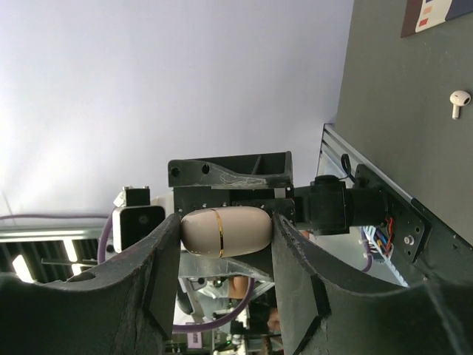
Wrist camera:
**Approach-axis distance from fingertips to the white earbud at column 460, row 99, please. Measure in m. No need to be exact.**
Around 0.18 meters

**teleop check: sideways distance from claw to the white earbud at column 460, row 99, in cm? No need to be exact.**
Right: 25 centimeters

